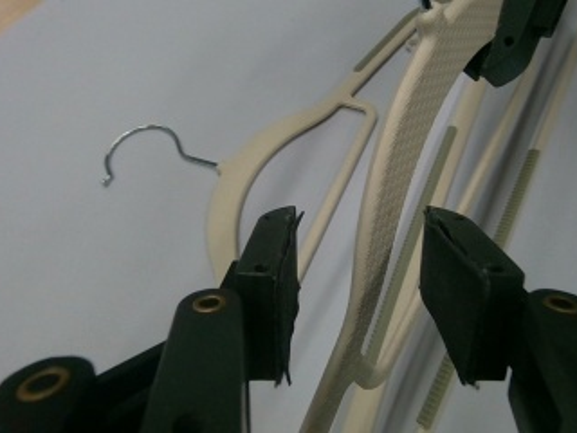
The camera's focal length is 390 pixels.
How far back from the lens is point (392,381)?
17.0 centimeters

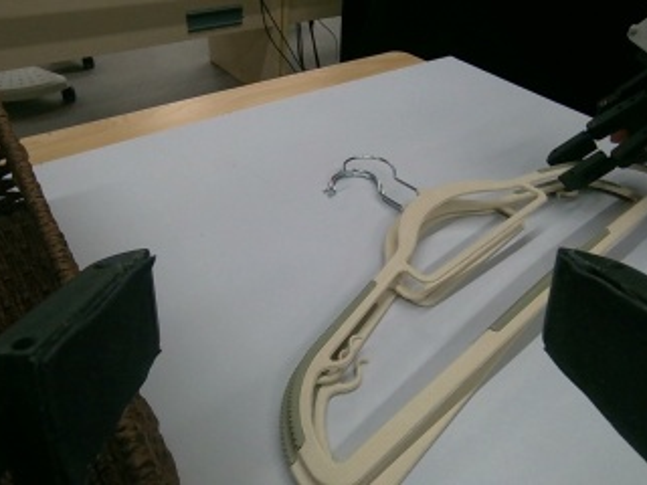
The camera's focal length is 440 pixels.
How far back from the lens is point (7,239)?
31.2 centimeters

